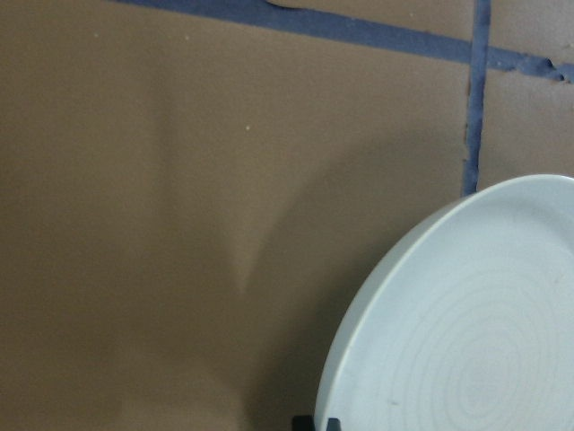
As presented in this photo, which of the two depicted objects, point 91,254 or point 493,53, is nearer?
point 91,254

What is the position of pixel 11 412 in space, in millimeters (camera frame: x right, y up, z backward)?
(-85, -60, -127)

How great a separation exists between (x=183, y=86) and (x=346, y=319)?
0.102 m

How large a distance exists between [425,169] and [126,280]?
128 mm

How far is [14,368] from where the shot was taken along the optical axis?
0.414 feet

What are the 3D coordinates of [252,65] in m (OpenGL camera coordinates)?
(-0.012, 0.054, -0.146)

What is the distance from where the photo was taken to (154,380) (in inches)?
5.65

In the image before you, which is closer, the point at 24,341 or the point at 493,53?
the point at 24,341

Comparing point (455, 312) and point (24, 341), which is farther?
point (455, 312)

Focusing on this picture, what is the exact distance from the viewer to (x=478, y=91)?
7.43 inches

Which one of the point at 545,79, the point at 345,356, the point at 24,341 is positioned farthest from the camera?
the point at 545,79

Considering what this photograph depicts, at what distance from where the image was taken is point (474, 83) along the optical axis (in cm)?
18.8

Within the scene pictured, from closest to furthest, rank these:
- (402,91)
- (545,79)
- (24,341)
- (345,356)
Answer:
1. (24,341)
2. (345,356)
3. (402,91)
4. (545,79)

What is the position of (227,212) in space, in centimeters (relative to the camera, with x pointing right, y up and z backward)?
(-2.1, 0.2, -14.8)

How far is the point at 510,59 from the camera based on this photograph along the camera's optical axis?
0.195 meters

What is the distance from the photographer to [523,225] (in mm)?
192

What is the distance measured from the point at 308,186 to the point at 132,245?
67 millimetres

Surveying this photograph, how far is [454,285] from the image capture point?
0.184 m

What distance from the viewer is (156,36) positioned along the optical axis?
0.133 m

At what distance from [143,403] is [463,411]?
0.145 m

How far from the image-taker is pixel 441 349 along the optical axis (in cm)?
18.6

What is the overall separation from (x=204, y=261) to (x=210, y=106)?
0.176ft

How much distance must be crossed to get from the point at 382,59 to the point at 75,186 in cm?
12.3
